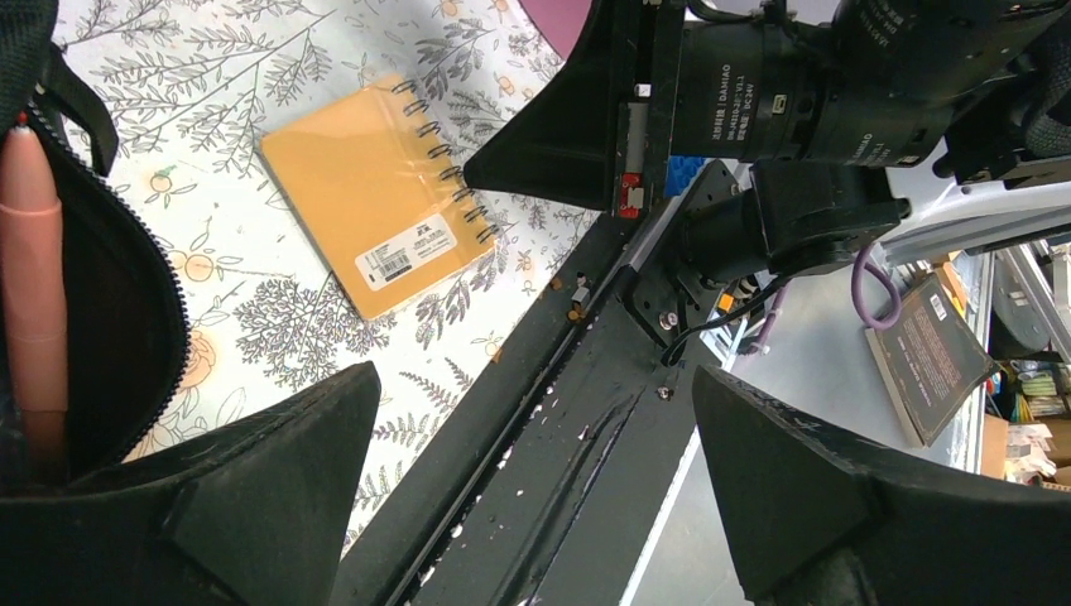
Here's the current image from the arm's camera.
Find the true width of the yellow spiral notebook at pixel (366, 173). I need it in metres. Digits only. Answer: 0.082
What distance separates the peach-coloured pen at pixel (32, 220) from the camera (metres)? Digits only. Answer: 0.117
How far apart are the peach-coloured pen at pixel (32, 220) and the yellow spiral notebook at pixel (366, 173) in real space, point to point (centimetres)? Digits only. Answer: 16.7
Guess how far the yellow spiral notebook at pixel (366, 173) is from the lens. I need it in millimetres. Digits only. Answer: 275
